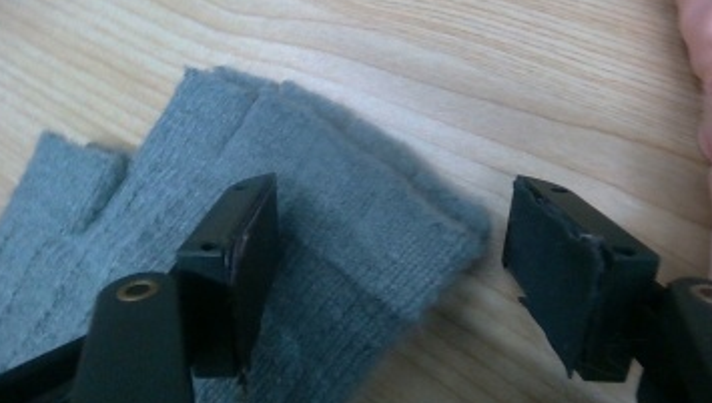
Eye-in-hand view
Measured from the camera, the grey knit @ (335,297) is 9 cm away.
Comparing how far the spot at pixel (376,305) and the spot at pixel (205,83) are from the camera, the farther is the spot at pixel (205,83).
Looking through the camera, the spot at pixel (564,337) is about 7 cm away.
In camera coordinates, the spot at pixel (682,57) has a depth of 12 cm.
